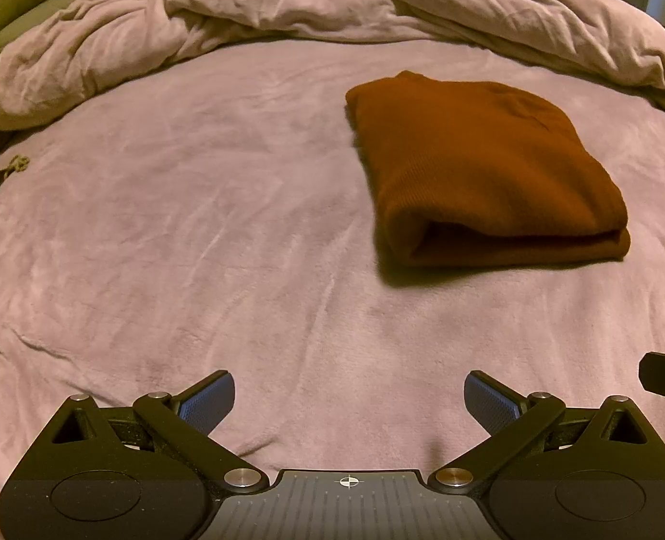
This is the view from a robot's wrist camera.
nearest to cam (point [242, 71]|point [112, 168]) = Point [112, 168].
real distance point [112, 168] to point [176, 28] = 39.7 cm.
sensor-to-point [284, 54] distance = 53.3 cm.
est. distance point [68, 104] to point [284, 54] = 47.6 cm.
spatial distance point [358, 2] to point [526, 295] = 58.1 cm.
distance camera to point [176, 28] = 55.5 cm.
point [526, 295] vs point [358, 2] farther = Point [358, 2].
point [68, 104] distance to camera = 54.4 cm.
